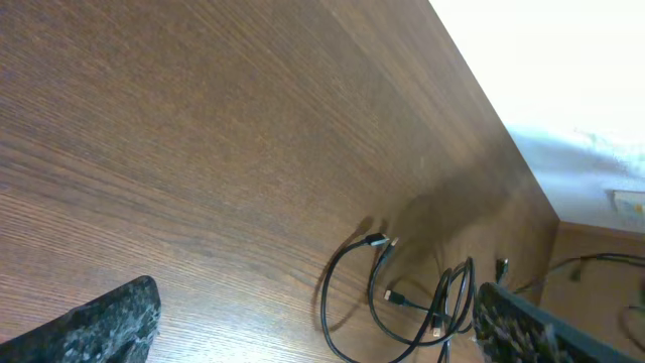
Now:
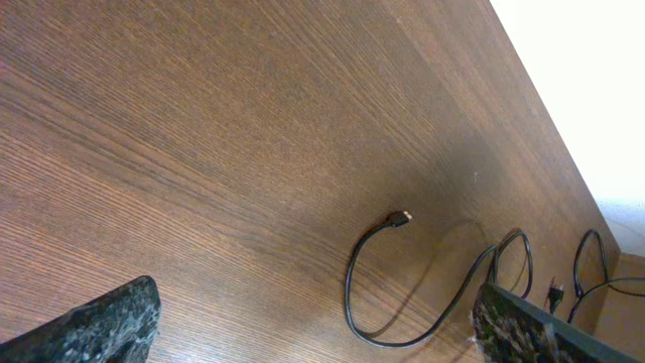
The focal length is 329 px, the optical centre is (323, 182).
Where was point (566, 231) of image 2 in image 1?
[511, 206]
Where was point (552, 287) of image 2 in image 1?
[498, 259]
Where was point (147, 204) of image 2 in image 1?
[75, 218]
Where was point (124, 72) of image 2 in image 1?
[32, 77]
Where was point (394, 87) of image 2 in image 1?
[334, 79]
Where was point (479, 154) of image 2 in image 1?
[424, 141]
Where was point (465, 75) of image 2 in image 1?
[404, 64]
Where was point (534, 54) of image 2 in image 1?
[469, 42]
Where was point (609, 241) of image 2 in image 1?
[549, 212]
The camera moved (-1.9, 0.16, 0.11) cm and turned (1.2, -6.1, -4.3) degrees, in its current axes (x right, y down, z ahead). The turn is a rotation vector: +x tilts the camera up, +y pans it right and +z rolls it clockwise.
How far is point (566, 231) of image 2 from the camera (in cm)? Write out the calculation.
Match in image 1: (511, 206)
Lens distortion: small
Corrected for the turn = (511, 206) rotated by (-1.2, 6.1, 4.3) degrees = (558, 231)
Parallax in x = 558 - 566 = -8 px, too small to triangulate
Depth ≈ 65.1 cm
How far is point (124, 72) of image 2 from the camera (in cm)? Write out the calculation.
Match in image 1: (32, 77)
Lens distortion: small
Corrected for the turn = (32, 77) rotated by (-1.2, 6.1, 4.3) degrees = (98, 74)
Parallax in x = 98 - 124 = -26 px
Pixels from centre = 98 - 323 = -225 px
Depth = (focal length · move right - pixels from centre · move ahead) / parallax = (329 · (-1.9) - (-225) · 0.11) / (-26) = (-625.1 - (-24.75)) / (-26) = -600.35 / (-26) = 23.1 cm
